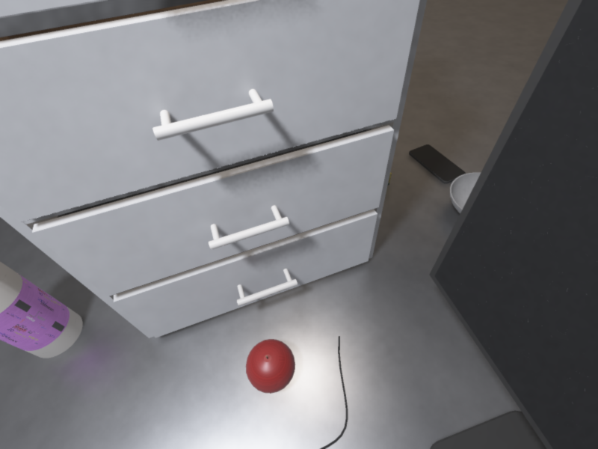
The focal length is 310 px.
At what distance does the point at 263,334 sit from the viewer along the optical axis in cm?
56.0

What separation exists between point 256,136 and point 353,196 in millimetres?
191

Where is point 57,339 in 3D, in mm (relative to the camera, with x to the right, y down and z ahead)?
(-423, 201, 541)

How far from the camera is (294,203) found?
1.402ft

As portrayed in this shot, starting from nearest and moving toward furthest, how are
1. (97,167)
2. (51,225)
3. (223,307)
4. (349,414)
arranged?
(97,167)
(51,225)
(349,414)
(223,307)

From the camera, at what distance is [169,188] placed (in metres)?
0.35

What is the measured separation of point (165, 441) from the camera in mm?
464

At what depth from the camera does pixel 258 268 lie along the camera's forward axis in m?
0.51

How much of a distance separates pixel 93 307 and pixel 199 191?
0.44 m

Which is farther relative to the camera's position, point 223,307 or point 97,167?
point 223,307

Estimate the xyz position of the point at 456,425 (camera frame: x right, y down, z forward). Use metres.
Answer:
(0.232, 0.296, 0.454)

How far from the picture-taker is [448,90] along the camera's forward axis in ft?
3.48

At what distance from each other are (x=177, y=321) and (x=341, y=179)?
37.5 centimetres

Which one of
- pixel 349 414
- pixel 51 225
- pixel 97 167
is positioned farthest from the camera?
pixel 349 414

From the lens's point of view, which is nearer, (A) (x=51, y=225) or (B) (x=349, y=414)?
(A) (x=51, y=225)

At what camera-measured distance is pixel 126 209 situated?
1.116 feet

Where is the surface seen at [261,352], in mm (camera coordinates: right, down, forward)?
(-56, 196, 470)

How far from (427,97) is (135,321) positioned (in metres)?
1.06

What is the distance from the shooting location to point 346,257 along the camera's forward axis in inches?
23.07

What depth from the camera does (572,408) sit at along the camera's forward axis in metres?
0.27

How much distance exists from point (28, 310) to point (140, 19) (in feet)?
1.60

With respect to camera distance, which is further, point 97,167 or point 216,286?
point 216,286

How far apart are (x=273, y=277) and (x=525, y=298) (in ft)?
1.20
